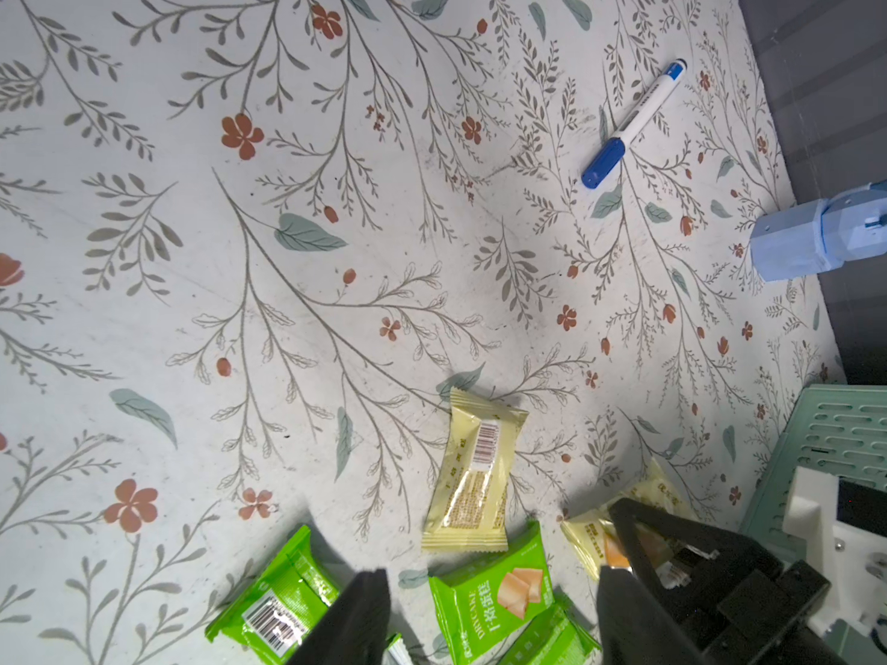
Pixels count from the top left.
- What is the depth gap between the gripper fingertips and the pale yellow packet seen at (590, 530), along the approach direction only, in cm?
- Roughly 12.8 cm ahead of the tips.
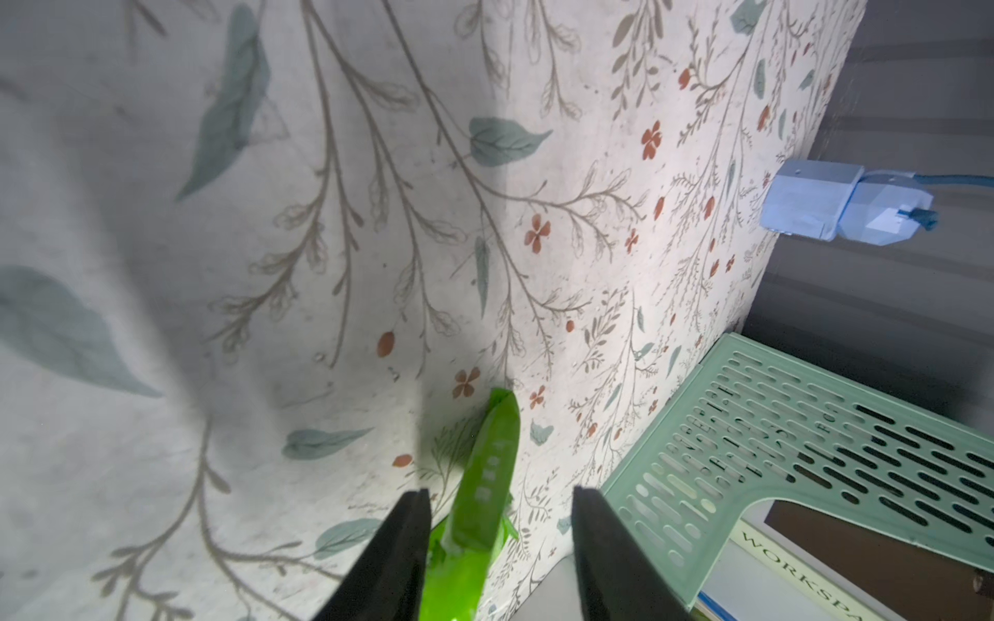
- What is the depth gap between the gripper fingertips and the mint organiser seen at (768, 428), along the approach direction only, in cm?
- Roughly 17.2 cm ahead of the tips.
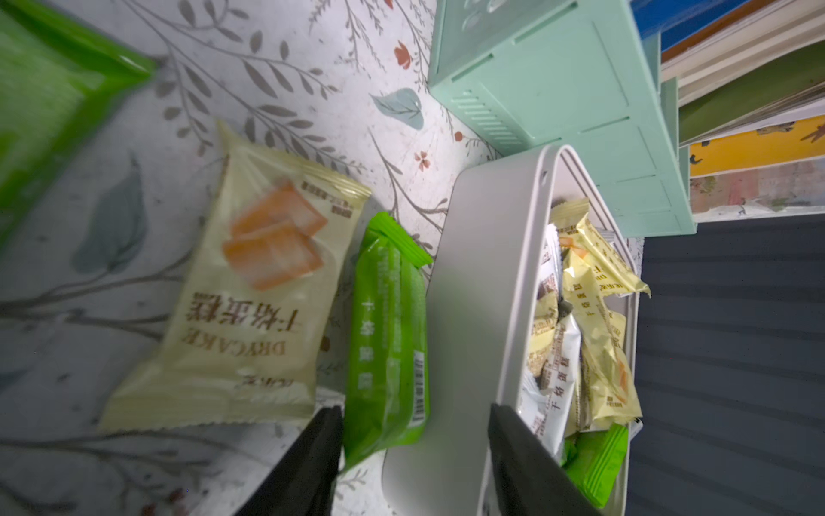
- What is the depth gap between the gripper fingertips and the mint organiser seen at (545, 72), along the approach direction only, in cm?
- Roughly 9.4 cm ahead of the tips.
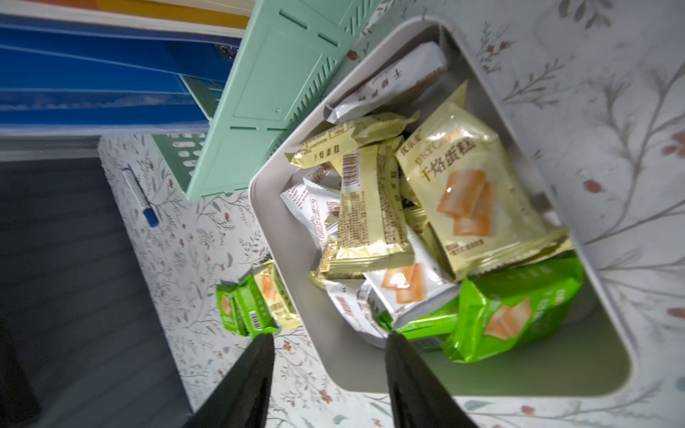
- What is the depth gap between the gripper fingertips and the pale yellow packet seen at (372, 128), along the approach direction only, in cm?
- Roughly 8.3 cm ahead of the tips.
